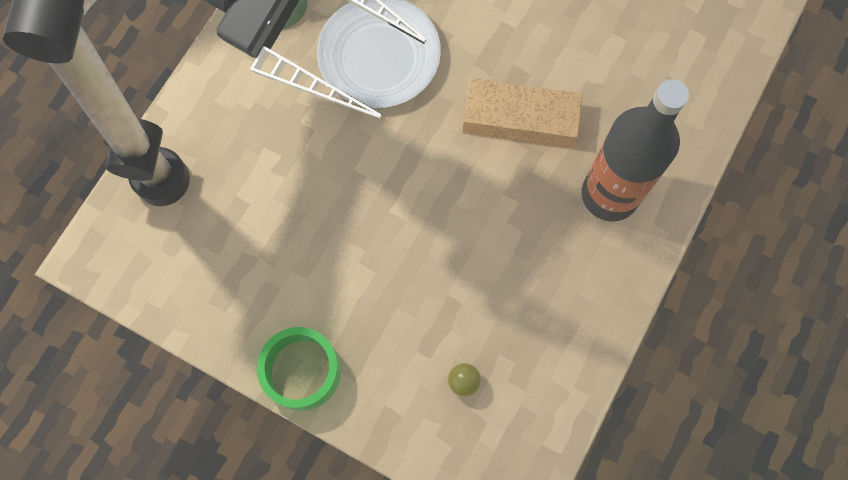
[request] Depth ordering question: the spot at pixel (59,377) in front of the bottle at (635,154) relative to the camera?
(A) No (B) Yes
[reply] A
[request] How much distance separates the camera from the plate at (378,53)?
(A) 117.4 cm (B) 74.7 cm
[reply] A
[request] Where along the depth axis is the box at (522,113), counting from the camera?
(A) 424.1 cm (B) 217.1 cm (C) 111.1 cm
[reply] C
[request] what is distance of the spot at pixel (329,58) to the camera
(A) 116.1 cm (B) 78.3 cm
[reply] A
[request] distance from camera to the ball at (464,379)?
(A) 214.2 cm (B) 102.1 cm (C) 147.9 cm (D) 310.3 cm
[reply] B
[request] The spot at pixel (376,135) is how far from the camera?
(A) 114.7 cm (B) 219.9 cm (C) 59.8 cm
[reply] A
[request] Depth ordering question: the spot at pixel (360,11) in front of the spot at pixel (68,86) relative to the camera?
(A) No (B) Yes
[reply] A
